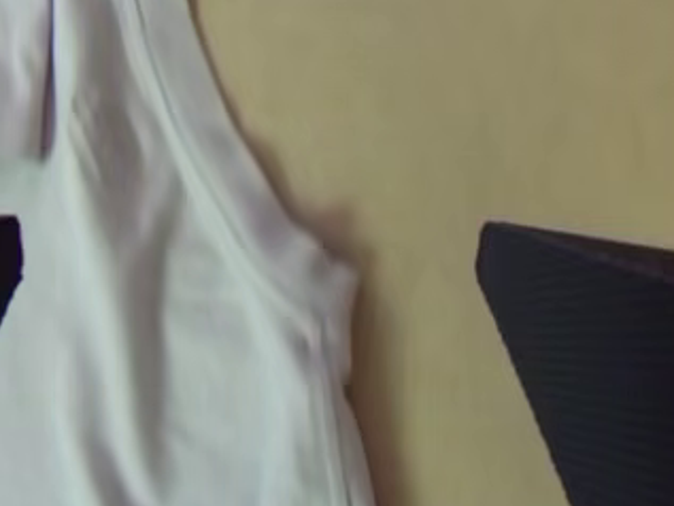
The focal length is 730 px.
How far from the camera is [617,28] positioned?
242mm

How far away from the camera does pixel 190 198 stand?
0.266 meters

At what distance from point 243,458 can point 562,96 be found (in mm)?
169

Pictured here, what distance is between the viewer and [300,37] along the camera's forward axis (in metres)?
0.263

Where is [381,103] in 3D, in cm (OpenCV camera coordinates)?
(1.6, -5.3, 25.6)

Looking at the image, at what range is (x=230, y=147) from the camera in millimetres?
265

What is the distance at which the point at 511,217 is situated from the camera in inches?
9.69

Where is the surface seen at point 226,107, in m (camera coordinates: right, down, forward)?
(-0.041, -0.054, 0.266)

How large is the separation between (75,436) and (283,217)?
0.383 feet

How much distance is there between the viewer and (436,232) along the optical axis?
0.250m

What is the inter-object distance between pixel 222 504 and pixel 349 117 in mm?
149

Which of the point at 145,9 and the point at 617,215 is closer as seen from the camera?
the point at 617,215

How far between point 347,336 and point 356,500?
60 mm

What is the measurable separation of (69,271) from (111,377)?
0.148 ft

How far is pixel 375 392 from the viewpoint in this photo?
0.251 meters

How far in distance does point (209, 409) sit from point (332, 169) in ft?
0.320

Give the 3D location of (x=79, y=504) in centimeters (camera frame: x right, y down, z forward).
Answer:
(-9.4, 10.3, 26.0)

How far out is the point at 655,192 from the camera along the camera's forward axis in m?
0.237

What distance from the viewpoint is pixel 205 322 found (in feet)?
0.862
